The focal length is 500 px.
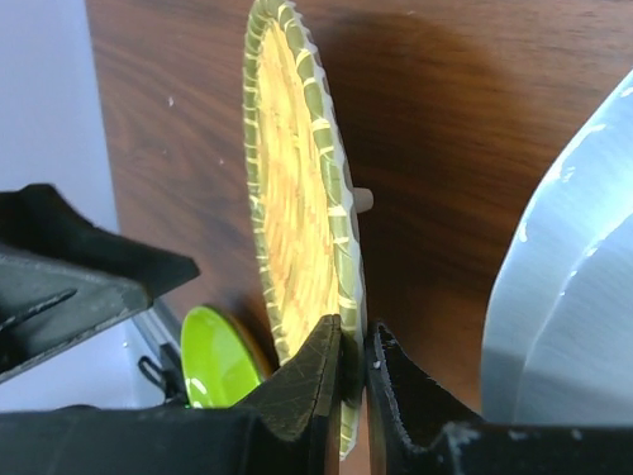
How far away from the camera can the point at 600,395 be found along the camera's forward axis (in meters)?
0.097

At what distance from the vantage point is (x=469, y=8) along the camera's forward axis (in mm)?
155

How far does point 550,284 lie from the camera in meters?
0.103

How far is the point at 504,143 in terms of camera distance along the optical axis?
154mm

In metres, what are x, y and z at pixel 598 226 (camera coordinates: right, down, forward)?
(0.054, -0.002, 0.092)

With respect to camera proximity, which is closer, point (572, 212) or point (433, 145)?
point (572, 212)

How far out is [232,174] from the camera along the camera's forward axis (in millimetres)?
325

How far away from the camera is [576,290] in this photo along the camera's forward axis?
9.6 centimetres

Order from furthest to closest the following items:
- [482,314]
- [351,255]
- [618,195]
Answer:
[482,314] → [351,255] → [618,195]

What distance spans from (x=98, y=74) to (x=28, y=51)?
6.3 centimetres

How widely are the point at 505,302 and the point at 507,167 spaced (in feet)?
0.187

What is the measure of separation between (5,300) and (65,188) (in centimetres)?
38.6

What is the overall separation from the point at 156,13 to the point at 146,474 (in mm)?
397

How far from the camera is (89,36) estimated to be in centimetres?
55.0

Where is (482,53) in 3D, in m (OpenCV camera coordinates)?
(0.052, -0.057, 0.154)

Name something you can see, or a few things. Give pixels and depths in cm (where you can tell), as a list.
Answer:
- woven yellow plate (293, 172)
- lime green plate (217, 355): 39.0 cm

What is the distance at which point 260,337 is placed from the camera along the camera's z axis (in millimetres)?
345

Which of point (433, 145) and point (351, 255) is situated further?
point (433, 145)
